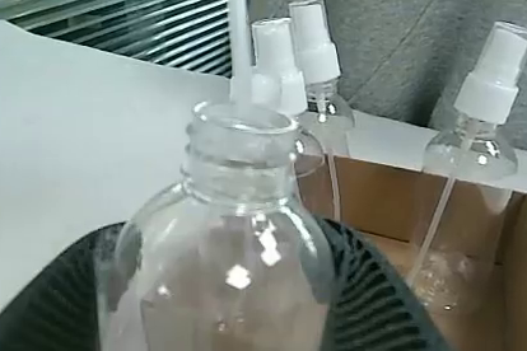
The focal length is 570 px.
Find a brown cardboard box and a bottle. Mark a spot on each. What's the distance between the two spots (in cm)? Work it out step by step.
Brown cardboard box: pixel (503, 344), depth ≈ 32.0 cm
Bottle: pixel (220, 289), depth ≈ 10.9 cm
Offset in the image plane ≈ 17.4 cm
Depth offset = 32.0 - 10.9 = 21.1 cm
Total distance = sqrt(offset in the image plane^2 + depth offset^2) = sqrt(17.4^2 + 21.1^2) = 27.3 cm
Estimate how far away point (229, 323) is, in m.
0.108
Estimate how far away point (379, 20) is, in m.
0.556
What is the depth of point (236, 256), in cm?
11.0
